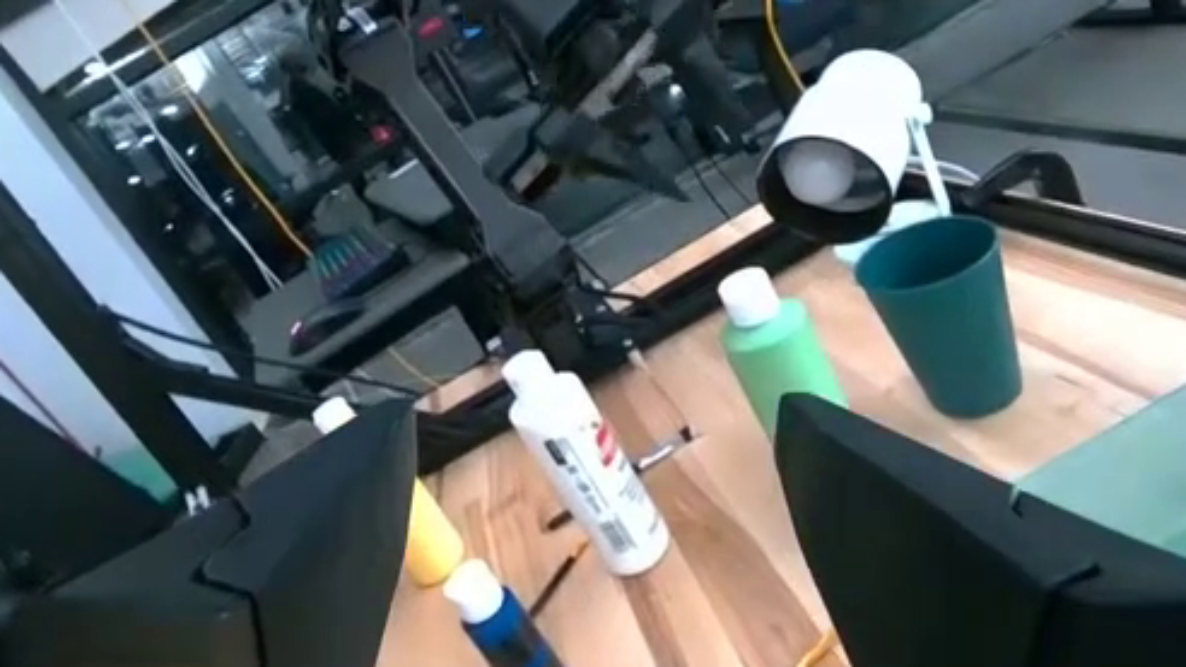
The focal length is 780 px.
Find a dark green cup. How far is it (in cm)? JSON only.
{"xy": [963, 292], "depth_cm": 43.2}
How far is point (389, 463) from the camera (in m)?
0.09
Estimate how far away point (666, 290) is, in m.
0.82
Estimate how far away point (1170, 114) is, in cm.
233.0
